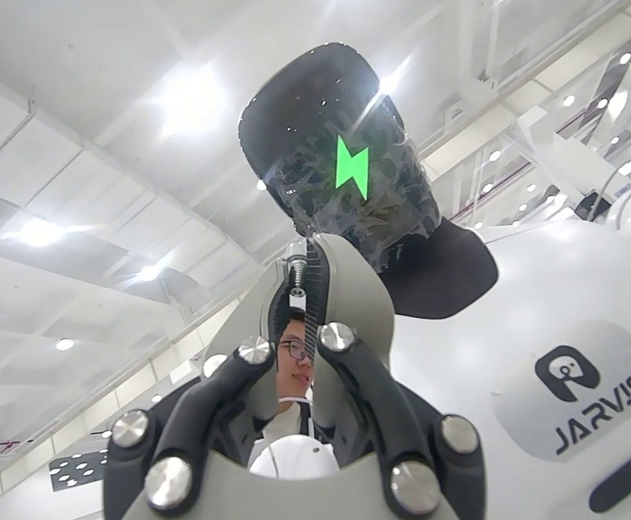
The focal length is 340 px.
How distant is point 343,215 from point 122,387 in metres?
5.638

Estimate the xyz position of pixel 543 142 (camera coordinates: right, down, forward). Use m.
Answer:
(2.609, -1.337, 3.902)

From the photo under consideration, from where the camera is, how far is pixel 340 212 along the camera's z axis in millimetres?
332

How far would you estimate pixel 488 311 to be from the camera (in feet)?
0.907

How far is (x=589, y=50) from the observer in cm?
372.1

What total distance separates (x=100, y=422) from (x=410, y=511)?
6.098m

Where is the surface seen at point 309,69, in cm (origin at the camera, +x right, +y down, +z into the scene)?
(-0.2, -18.0, 31.0)

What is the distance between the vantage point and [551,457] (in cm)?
21.3

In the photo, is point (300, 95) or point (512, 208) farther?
point (512, 208)

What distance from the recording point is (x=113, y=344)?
448.5cm

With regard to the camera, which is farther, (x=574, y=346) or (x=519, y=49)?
(x=519, y=49)

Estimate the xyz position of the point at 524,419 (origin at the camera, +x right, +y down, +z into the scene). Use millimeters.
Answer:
(139, 105, 225)

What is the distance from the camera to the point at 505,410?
0.765 ft

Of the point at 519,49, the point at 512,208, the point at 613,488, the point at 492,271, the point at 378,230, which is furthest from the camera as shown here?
the point at 512,208

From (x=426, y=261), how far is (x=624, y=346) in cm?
15.7

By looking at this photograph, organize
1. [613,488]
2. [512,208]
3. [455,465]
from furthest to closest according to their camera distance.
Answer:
[512,208]
[613,488]
[455,465]

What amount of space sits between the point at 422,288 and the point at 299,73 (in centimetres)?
23.5

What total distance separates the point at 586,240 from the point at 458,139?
15.016ft

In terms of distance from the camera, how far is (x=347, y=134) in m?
0.316

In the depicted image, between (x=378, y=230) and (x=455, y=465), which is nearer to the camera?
(x=455, y=465)

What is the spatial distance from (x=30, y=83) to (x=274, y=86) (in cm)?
310.5

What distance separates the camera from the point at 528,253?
306 mm

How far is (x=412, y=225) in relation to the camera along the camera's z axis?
1.121ft
